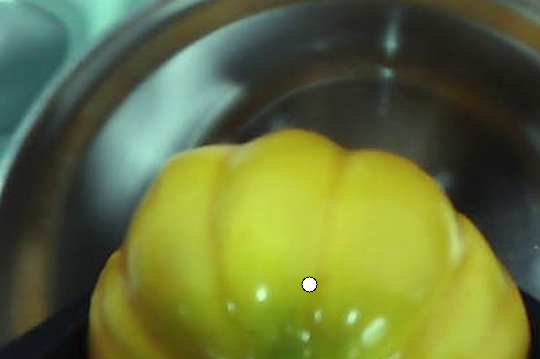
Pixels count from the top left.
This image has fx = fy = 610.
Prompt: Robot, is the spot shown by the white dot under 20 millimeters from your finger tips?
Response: No.

